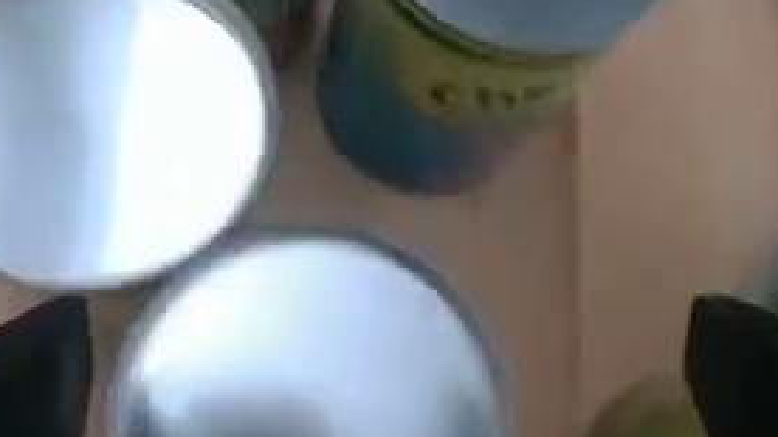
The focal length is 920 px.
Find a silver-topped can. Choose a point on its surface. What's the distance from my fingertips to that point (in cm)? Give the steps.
Where the fingertips would meet: at (407, 329), depth ≈ 10.9 cm
Silver-topped can: at (311, 407), depth ≈ 15.0 cm
Forward = object depth - fingertip depth = 15.0 - 10.9 = 4.1 cm
Right of the fingertips ≈ -1.2 cm
Down from the fingertips ≈ 2.0 cm
Distance = √(forward² + right² + down²) = √(4.1² + (-1.2)² + 2.0²) = 4.7 cm
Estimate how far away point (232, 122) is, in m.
0.168
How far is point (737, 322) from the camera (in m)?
0.096
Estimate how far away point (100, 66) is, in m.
0.169
